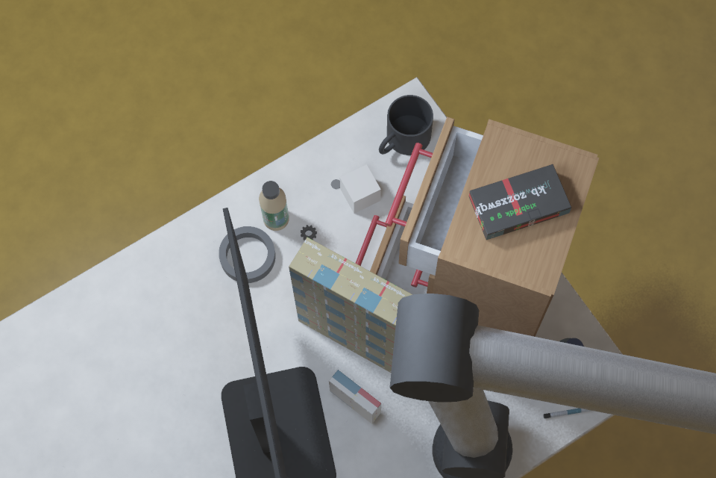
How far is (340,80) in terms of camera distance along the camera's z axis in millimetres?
3485

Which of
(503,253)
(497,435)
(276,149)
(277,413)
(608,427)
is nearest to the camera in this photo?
(503,253)

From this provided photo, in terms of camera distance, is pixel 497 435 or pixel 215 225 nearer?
pixel 497 435

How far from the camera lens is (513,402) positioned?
7.250 ft

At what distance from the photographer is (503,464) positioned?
6.723 ft

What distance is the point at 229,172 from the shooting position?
3392mm

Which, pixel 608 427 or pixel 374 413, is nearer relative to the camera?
pixel 374 413

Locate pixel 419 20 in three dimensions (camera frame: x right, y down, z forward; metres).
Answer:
(0.173, -0.614, 3.549)

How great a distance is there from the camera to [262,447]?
2127mm

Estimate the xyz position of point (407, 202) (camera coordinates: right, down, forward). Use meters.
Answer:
(0.088, -0.064, 2.238)

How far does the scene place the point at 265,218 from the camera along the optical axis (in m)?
2.283

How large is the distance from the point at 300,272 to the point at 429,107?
50.0 cm

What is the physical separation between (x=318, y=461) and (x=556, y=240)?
63.4cm

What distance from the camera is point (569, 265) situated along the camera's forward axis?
3292 millimetres

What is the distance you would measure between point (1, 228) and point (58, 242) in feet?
0.528

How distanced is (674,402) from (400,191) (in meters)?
0.517

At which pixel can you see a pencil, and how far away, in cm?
(564, 413), 219.4 cm

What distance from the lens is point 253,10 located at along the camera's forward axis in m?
3.564

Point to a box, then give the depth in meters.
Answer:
[355, 396], 2.138 meters
